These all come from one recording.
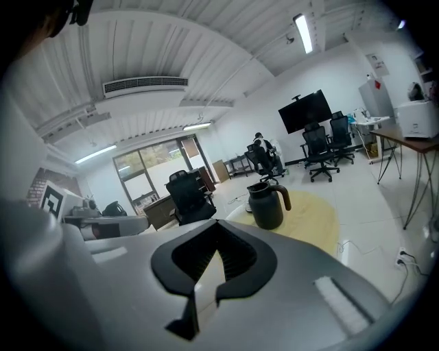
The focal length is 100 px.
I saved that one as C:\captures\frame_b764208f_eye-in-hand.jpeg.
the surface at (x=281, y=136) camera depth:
289 centimeters
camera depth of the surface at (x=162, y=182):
360 centimeters
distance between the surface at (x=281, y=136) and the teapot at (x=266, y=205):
331 centimeters
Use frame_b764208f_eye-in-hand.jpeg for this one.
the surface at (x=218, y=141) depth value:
485 centimeters
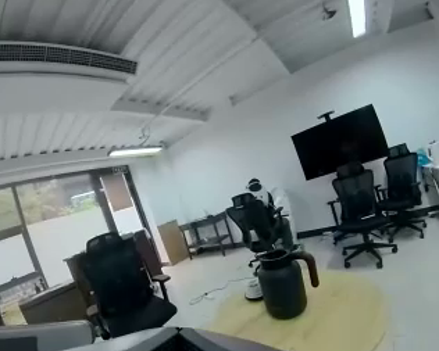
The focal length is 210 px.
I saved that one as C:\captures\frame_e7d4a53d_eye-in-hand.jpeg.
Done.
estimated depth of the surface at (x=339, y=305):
52 centimeters
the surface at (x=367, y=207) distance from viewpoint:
233 centimeters
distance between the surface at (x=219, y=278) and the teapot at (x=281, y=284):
262 centimeters
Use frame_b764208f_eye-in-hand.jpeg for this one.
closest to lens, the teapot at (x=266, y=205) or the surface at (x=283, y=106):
the teapot at (x=266, y=205)
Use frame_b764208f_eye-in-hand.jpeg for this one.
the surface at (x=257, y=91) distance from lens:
282 centimeters
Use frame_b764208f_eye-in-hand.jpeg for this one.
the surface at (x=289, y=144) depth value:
278 centimeters
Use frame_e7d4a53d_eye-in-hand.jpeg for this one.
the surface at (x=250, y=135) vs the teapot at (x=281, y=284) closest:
the teapot at (x=281, y=284)
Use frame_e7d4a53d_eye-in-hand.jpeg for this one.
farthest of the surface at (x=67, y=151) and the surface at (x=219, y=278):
the surface at (x=67, y=151)
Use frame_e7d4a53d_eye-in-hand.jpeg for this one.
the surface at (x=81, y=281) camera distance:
210 centimeters
